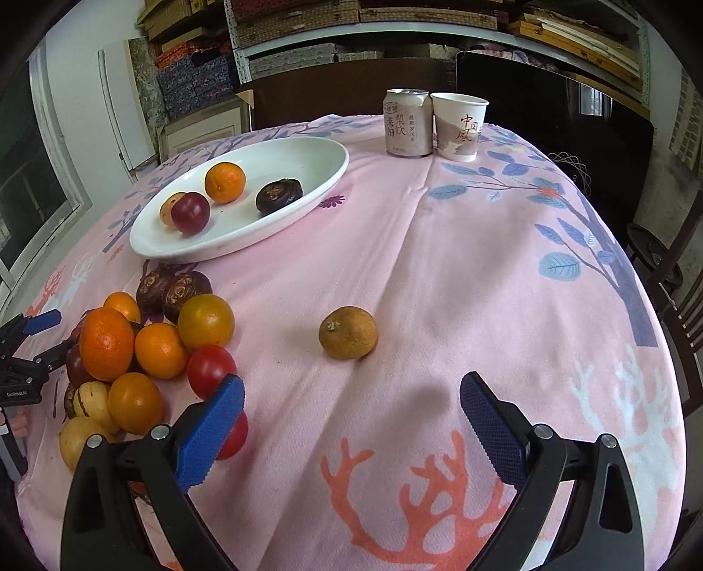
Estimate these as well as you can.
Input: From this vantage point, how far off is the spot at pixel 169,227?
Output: 0.248 m.
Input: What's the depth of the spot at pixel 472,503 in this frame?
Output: 0.083 m.
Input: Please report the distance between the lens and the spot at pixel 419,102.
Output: 0.252 m.
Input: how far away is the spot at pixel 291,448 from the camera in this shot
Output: 0.109 m.
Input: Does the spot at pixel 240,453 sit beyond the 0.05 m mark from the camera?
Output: Yep.
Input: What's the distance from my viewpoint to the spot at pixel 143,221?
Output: 0.233 m.
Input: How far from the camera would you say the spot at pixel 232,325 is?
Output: 0.147 m.
